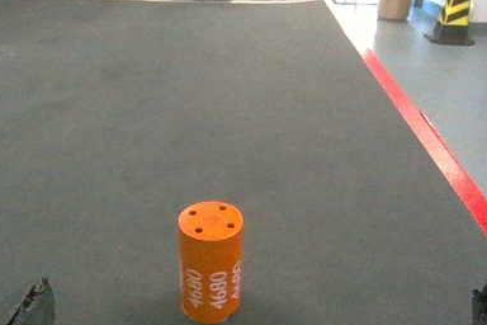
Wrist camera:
Q: Estimate the distance from the camera to the item at <211, 264>. Report lengths in centimetres. No need to be exact. Tell me briefly.
A: About 34 centimetres.
Q: What does the item at <211, 264> measure across in centimetres? No need to be exact. Tell me briefly.
A: My estimate is 4 centimetres.
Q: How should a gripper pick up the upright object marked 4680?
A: Close the fingers gently around its sides and lift it straight up without squeezing hard.
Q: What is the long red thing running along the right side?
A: A red stripe or border line
Q: Roughly how long would you say the item at <211, 264> is in centimetres? No need to be exact. Tell me briefly.
A: I'd put the item at <211, 264> at 9 centimetres.
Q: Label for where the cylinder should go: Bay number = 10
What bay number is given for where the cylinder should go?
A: Bay 10
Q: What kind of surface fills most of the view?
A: It is a flat, dark grey surface.
